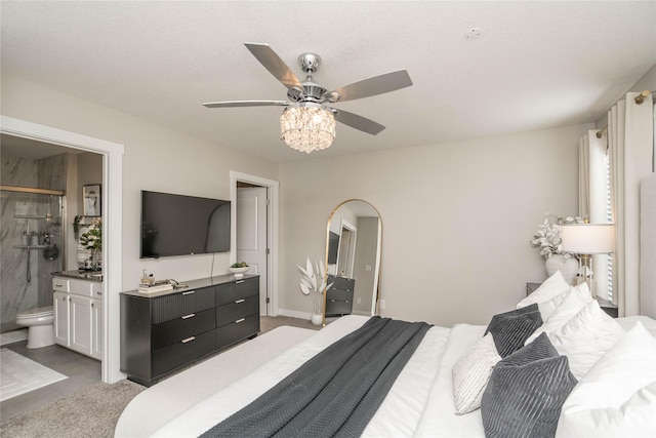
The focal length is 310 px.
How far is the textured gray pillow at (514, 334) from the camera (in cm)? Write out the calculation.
Edge pixels: (485, 334), (537, 304)
True span ≈ 33.5 cm
Apparent span = sqrt((537 - 485)^2 + (334 - 304)^2) = 60 px
Distance = focal length * true span / apparent span = 310 * 33.5 / 60 = 173.1 cm
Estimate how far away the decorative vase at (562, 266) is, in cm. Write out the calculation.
Edge pixels: (545, 260), (576, 272)
True span ≈ 31.8 cm
Apparent span = sqrt((576 - 545)^2 + (272 - 260)^2) = 33 px
Distance = focal length * true span / apparent span = 310 * 31.8 / 33 = 298.7 cm
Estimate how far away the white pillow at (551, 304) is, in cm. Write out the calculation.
Edge pixels: (568, 290), (543, 320)
True span ≈ 23.5 cm
Apparent span = sqrt((568 - 543)^2 + (320 - 290)^2) = 39 px
Distance = focal length * true span / apparent span = 310 * 23.5 / 39 = 186.8 cm
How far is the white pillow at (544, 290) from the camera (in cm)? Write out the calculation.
Edge pixels: (516, 307), (560, 270)
True span ≈ 39.7 cm
Apparent span = sqrt((560 - 516)^2 + (307 - 270)^2) = 57 px
Distance = focal length * true span / apparent span = 310 * 39.7 / 57 = 215.9 cm
